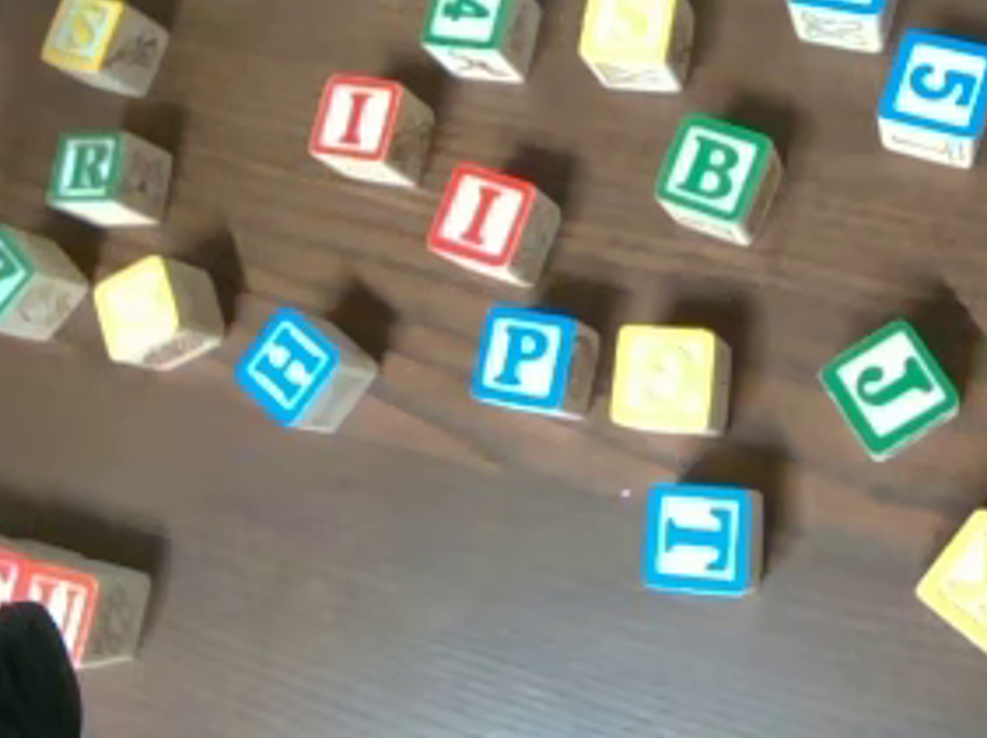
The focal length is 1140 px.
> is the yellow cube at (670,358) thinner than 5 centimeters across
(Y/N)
Y.
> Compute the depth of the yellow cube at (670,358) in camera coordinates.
About 34.6 centimeters.
